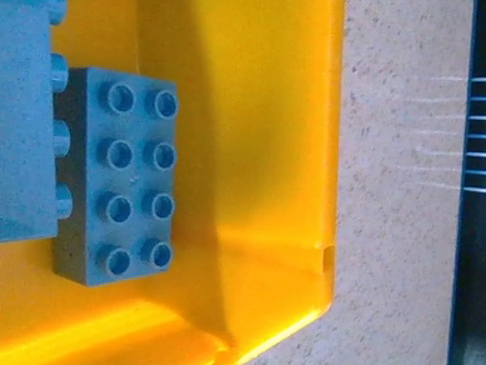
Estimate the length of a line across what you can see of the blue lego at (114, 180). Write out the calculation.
True span ≈ 6.0 cm
Edge pixels: (114, 280), (116, 73)
Apparent span = √((116 − 114)² + (280 − 73)²) = 207 px
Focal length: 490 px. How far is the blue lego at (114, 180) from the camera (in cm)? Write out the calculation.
Distance from the camera = focal length × true span / apparent span = 490 × 6.0 / 207 = 14.2 cm
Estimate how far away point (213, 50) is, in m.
0.14
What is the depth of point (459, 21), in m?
0.41
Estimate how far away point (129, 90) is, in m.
0.14
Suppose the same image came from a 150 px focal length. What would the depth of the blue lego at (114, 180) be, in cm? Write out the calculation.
Distance from the camera = focal length × true span / apparent span = 150 × 6.0 / 207 = 4.3 cm
